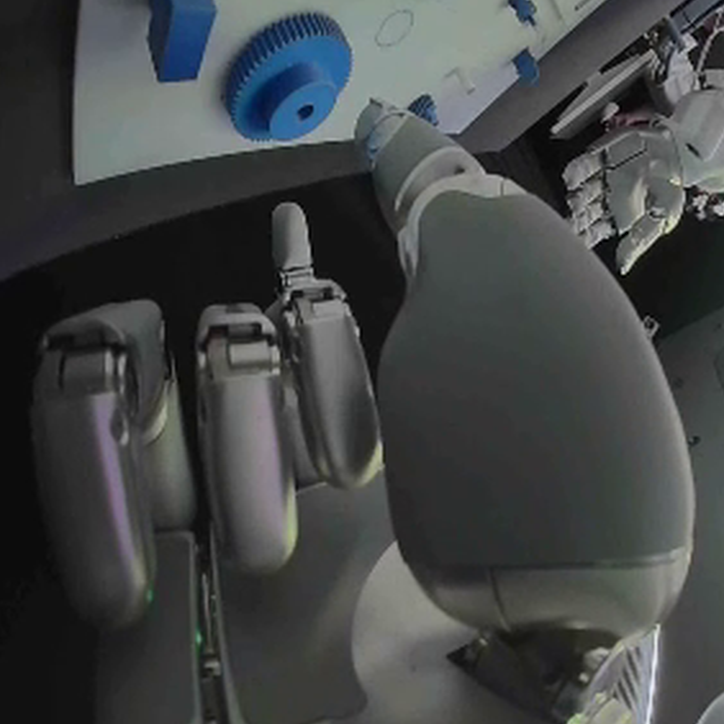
the point at [430, 3] camera depth	13.5 cm.
measured distance the point at [142, 119] to the point at [396, 16]	12.6 cm.
estimated depth of the point at [396, 16]	13.3 cm.
depth at the point at [106, 127]	10.0 cm.
straight-line distance the point at [476, 134] to the point at [430, 3]	35.1 cm.
